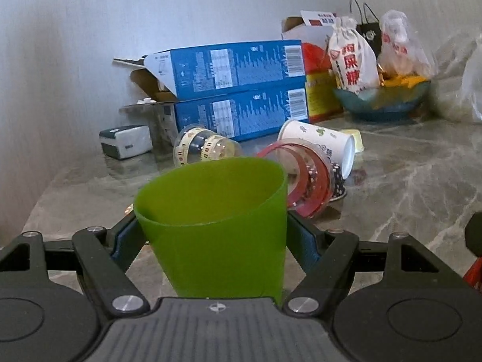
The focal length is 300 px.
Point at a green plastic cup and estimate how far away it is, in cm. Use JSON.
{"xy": [233, 250], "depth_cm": 11.3}
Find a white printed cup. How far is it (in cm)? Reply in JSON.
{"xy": [339, 146], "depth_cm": 30.6}
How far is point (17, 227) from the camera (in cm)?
69.3
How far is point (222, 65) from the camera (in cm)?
58.5
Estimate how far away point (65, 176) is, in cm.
57.9
